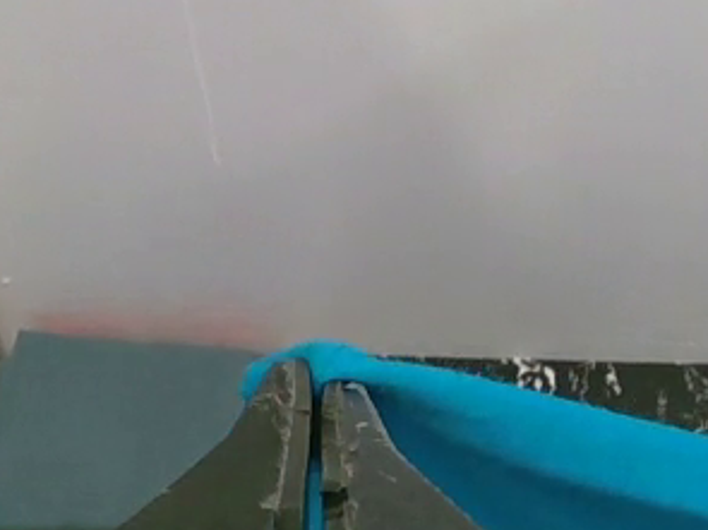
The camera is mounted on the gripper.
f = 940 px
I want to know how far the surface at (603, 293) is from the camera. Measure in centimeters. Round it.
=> 91 cm
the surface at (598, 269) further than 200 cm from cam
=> no
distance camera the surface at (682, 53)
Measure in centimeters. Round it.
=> 74 cm
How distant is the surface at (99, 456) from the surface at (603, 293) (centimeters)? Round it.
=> 49 cm
